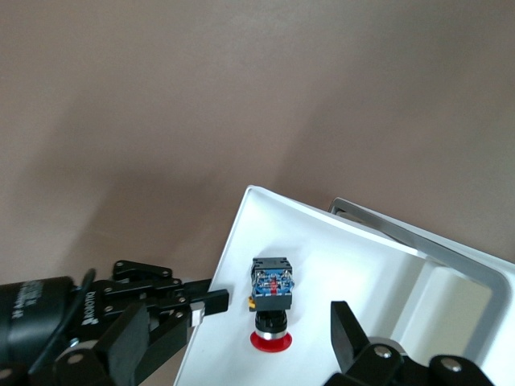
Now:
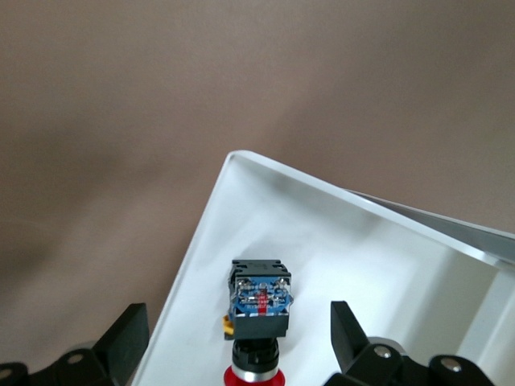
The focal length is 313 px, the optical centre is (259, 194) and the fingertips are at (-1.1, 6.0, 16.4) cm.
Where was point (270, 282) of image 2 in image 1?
[278, 273]
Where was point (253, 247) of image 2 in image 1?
[267, 248]
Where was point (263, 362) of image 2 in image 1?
[276, 326]
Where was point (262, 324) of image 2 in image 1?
[274, 301]
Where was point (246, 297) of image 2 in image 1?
[262, 283]
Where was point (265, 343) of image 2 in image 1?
[277, 313]
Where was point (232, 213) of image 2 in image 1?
[251, 227]
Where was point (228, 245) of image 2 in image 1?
[250, 248]
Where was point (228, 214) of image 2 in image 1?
[249, 227]
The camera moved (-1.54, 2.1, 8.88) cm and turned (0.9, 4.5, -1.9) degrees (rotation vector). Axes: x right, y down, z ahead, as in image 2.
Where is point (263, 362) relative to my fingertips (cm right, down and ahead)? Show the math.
Same point in image 1: (276, 326)
Lens distortion: small
Corrected for the turn = (276, 326) rotated by (-0.9, -4.5, 1.9) degrees = (247, 332)
Parallax in y = 332 - 362 = -30 px
Pixels from centre = 332 - 194 = 138 px
Depth = (focal length · move down - pixels from centre · move ahead) / parallax = (313 · 2.1 - 138 · 8.88) / (-30) = (657.3 - 1225.44) / (-30) = -568.14 / (-30) = 18.9 cm
Right of the camera ≈ 0.2 cm
Down from the camera ≈ 10.3 cm
From the fingertips = (right, down, depth) - fingertips = (0.2, 10.3, 18.9) - (-1.1, 6.0, 16.4) = (1.3, 4.3, 2.5) cm
Between the fingers? no
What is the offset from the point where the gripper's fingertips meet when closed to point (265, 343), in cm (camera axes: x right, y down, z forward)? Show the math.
Same point in image 1: (277, 313)
Lens distortion: small
Corrected for the turn = (277, 313) rotated by (-0.9, -4.5, 1.9) degrees = (248, 319)
Parallax in y = 319 - 343 = -24 px
Pixels from centre = 319 - 194 = 125 px
Depth = (focal length · move down - pixels from centre · move ahead) / parallax = (313 · 2.1 - 125 · 8.88) / (-24) = (657.3 - 1110) / (-24) = -452.7 / (-24) = 18.9 cm
Right of the camera = (x - centre x) · depth / focal length = (265 - 259) · 18.9 / 313 = 0.4 cm
Down from the camera = (y - centre y) · depth / focal length = (343 - 194) · 18.9 / 313 = 9.0 cm
From the fingertips = (right, down, depth) - fingertips = (0.4, 9.0, 18.9) - (-1.1, 6.0, 16.4) = (1.5, 3.0, 2.5) cm
Between the fingers? no
